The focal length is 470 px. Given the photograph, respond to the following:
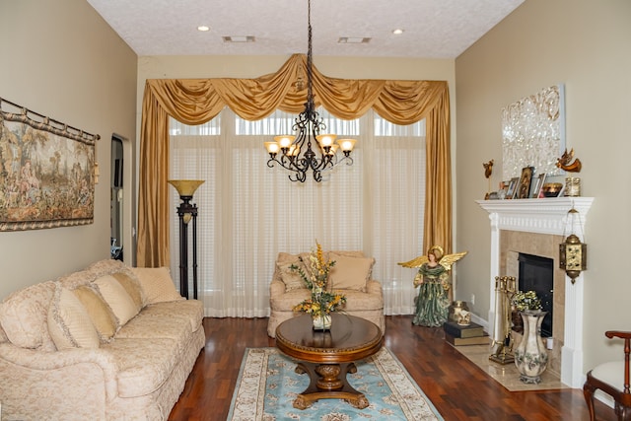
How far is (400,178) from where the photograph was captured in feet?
20.2

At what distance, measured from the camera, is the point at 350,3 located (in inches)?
175

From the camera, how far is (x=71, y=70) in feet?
13.3

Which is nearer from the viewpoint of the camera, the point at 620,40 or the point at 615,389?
the point at 615,389

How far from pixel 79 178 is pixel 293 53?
120 inches

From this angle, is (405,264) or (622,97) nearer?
(622,97)

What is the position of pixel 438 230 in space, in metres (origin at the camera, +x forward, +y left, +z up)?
(6.03, -1.59, -0.26)

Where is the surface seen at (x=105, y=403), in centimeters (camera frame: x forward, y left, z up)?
(274, 123, -114)

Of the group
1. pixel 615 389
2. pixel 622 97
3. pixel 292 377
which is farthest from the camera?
pixel 292 377

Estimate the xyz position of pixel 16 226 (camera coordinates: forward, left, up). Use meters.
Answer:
(3.13, 2.01, -0.11)

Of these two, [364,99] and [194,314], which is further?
[364,99]

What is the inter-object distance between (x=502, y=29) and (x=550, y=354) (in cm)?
326

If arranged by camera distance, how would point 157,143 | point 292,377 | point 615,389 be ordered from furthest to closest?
point 157,143
point 292,377
point 615,389

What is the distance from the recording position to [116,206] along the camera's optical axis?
235 inches

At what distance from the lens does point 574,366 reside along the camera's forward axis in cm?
366

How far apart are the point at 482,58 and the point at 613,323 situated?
3.28 meters

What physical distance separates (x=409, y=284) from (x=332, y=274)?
131 centimetres

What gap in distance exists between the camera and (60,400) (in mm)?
2689

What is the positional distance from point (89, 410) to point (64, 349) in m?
0.40

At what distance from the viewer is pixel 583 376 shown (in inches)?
143

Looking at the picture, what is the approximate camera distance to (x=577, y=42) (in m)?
3.71

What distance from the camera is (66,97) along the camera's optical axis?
395 cm

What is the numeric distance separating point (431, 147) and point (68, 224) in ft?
14.1
